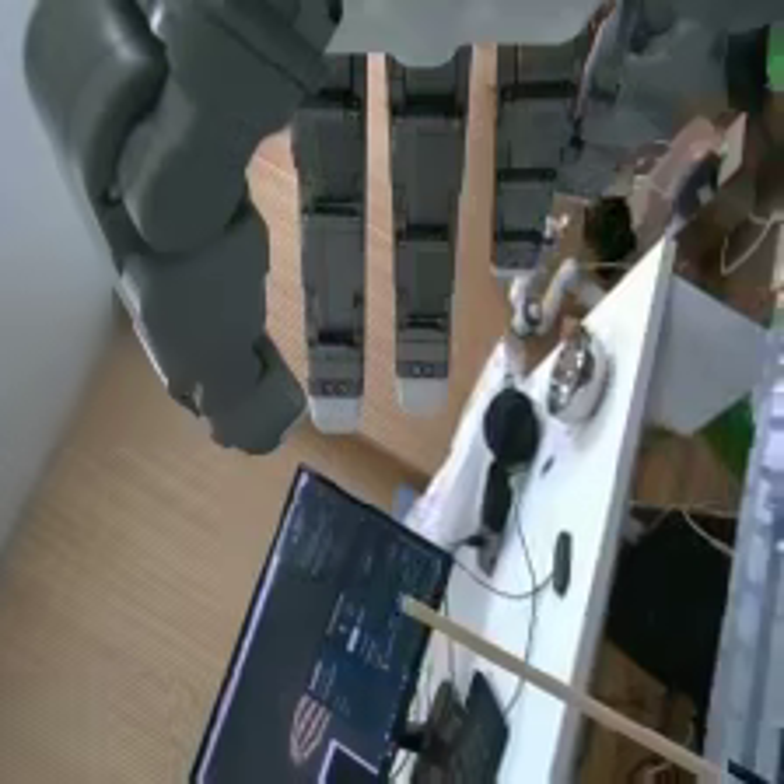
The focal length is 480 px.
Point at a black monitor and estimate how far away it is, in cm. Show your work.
Position in the image: (323, 677)
Edge pixels: (247, 624), (415, 684)
Size in the image = sqrt((415 - 247)**2 + (684 - 624)**2) = 178 px
Real size ~ 31.9 cm
Distance from the camera = focal length * real size / size in the image = 480 * 31.9 / 178 = 86.0 cm
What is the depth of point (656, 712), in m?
1.359
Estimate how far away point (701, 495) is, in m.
1.502
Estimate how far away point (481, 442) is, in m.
1.013
